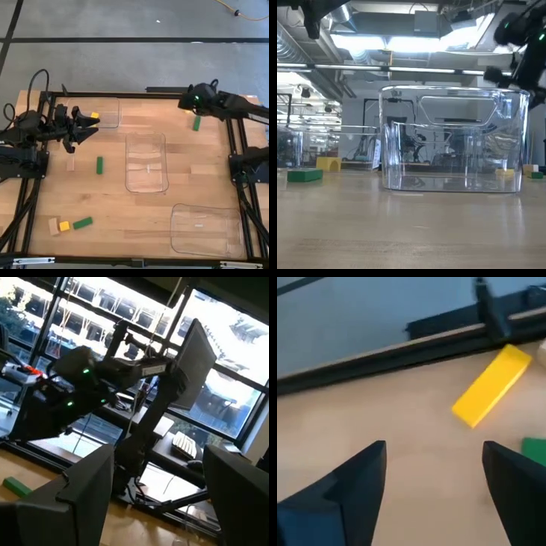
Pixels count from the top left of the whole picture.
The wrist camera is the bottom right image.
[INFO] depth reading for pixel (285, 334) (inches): 62
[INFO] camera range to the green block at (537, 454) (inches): 8
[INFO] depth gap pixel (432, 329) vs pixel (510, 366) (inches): 2
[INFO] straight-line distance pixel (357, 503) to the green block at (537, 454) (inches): 7
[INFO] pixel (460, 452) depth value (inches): 10
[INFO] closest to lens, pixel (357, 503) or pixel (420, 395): pixel (357, 503)
